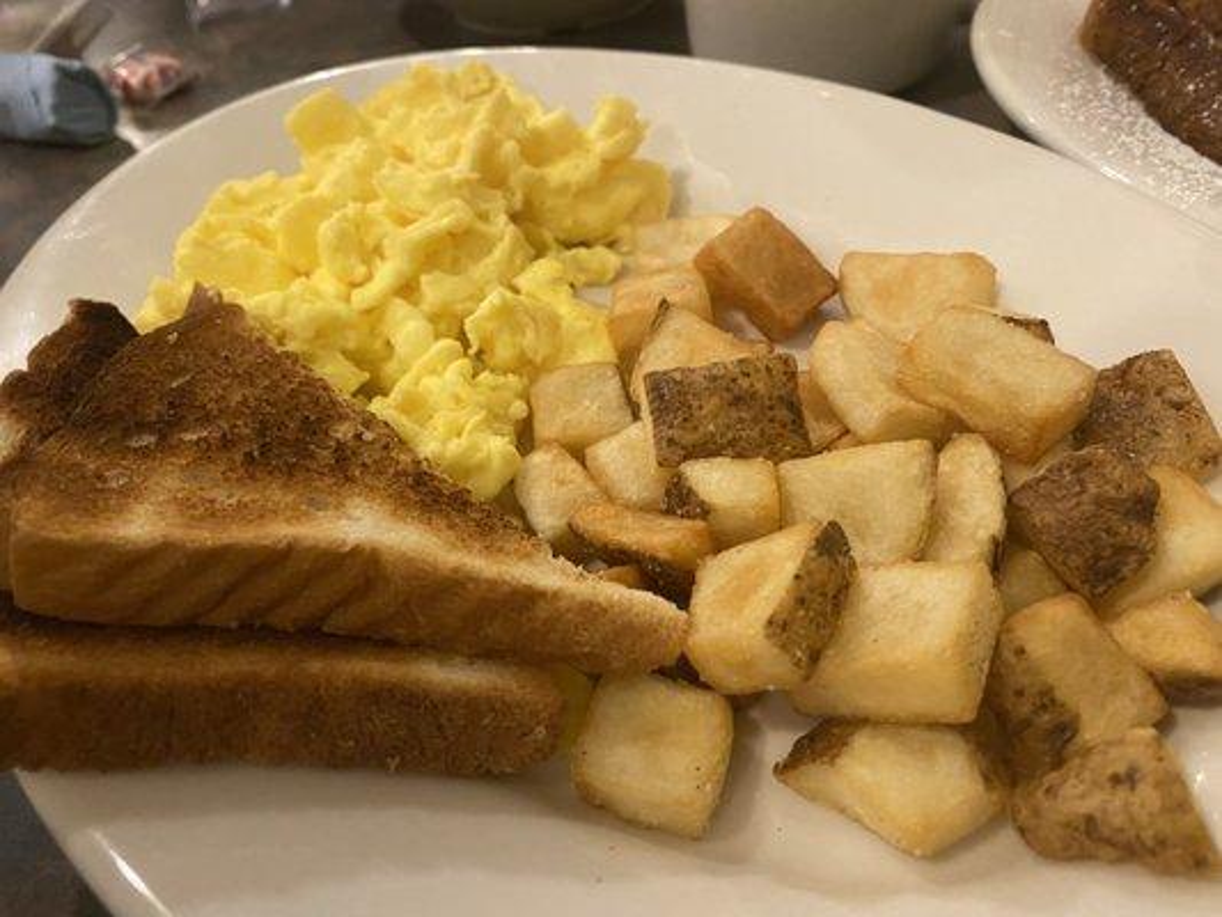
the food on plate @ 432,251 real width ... 0.110 meters
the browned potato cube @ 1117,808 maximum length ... 0.030 meters
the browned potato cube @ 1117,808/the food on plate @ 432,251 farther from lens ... The food on plate
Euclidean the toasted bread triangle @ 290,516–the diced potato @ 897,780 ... 0.114 meters
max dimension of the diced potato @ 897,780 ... 0.036 meters
